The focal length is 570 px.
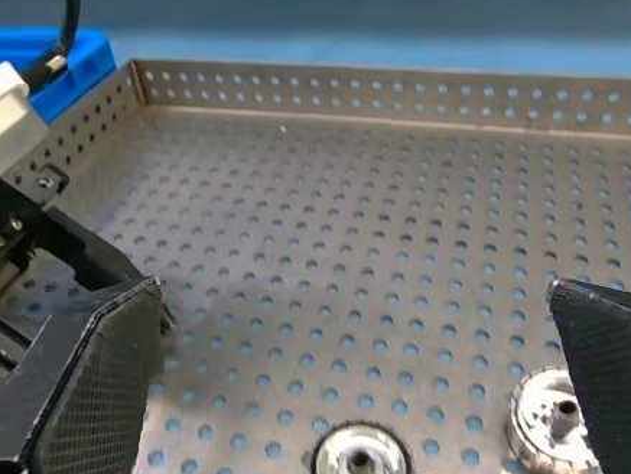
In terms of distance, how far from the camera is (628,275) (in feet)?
0.922

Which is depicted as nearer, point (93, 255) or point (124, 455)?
point (124, 455)

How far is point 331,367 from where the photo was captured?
0.253m

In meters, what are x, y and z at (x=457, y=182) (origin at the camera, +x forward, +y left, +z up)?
(0.345, -0.084, 0.032)

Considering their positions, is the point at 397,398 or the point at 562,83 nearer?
the point at 397,398

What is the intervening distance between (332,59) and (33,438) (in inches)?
17.85

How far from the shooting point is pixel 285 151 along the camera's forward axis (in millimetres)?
387

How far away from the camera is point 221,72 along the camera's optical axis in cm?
42.1

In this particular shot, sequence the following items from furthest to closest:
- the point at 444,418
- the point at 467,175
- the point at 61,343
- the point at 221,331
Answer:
the point at 467,175 → the point at 221,331 → the point at 444,418 → the point at 61,343

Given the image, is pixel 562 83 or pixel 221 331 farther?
pixel 562 83

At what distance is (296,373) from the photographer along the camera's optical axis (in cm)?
25.1

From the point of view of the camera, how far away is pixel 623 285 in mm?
277

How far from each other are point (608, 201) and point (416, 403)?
174 mm

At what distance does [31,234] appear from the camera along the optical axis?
26.3 centimetres

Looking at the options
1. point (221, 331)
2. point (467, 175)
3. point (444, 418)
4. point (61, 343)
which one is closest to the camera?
point (61, 343)

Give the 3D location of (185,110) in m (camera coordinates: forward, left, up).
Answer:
(0.445, 0.102, 0.099)

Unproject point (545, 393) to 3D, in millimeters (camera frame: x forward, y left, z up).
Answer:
(219, -88, -60)

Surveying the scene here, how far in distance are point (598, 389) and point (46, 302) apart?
27.6cm

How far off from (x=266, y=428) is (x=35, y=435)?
0.592 feet

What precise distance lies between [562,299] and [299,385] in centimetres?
16.6

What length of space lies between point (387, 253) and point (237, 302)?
0.083 meters

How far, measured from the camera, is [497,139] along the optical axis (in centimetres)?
37.8

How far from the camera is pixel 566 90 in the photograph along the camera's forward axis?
36.7cm
